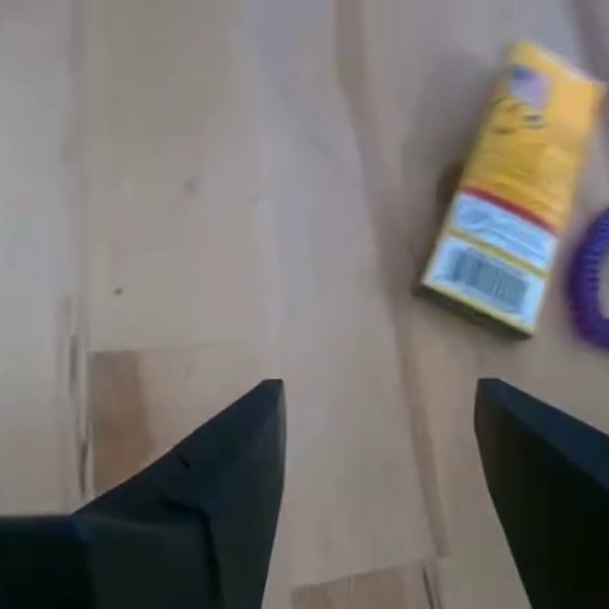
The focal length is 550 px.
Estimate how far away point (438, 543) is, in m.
0.148
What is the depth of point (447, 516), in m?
0.150
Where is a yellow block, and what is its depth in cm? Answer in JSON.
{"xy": [515, 186], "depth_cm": 16.6}
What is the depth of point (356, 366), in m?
0.153
